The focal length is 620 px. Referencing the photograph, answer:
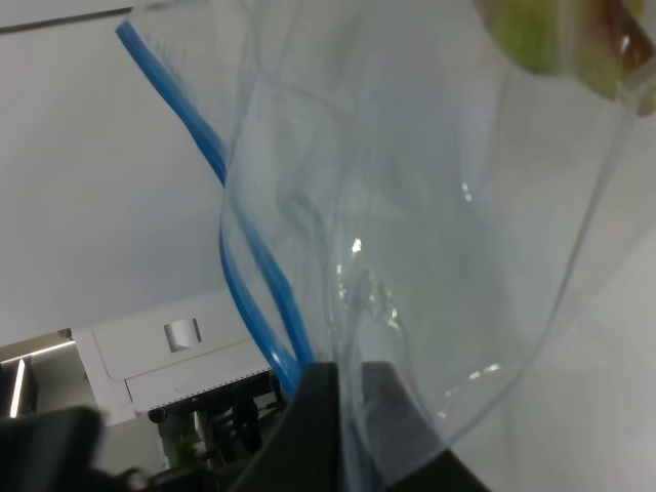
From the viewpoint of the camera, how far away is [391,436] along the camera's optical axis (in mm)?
89

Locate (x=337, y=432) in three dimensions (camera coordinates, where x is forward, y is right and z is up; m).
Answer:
(0.093, 0.001, -0.028)

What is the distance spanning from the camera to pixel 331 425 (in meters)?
0.092

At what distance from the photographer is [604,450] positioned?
9.38 inches

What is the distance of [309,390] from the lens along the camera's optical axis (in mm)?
103

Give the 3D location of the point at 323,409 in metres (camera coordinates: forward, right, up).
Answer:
(0.096, -0.001, -0.025)

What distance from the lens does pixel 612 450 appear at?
0.234 metres

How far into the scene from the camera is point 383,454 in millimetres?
85

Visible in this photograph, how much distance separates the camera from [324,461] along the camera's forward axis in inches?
3.27

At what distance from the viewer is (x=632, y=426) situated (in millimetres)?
221

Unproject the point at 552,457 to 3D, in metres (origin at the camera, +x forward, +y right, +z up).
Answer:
(0.269, 0.095, -0.090)

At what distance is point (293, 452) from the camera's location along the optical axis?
0.085 m
